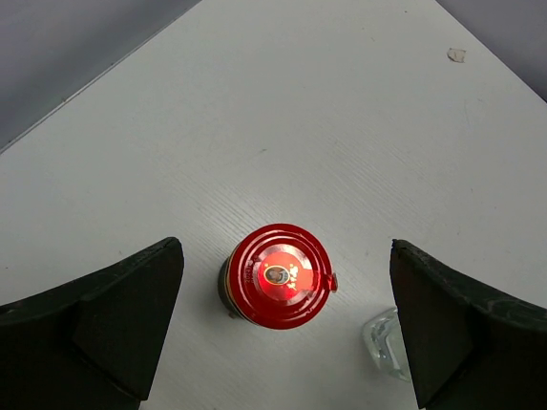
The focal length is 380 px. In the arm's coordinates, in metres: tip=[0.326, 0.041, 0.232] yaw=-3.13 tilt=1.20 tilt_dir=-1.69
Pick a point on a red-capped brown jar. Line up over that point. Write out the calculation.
Red-capped brown jar: at (277, 276)
Spot straight below the gripper: (246, 271)
Offset right in the image ≈ 0.019 m
Offset up in the image ≈ -0.002 m
Image right, in the arm's axes = (cos(yaw), sin(yaw)) = (cos(-3.13), sin(-3.13)) = (-1.000, -0.012)
Image up, in the arm's axes = (-sin(yaw), cos(yaw)) = (0.012, -1.000)
Move = offset right * image right + offset up * image up = 0.019 * (-1.000, -0.012) + (-0.002) * (0.012, -1.000) = (-0.019, 0.002) m
Goal = tip + move = (0.326, 0.041) + (-0.019, 0.002) = (0.307, 0.043) m
Length of the move = sqrt((-0.019)^2 + 0.002^2) = 0.019 m
Lined up before the move (within 0.02 m)? 0.019 < 0.02, so yes
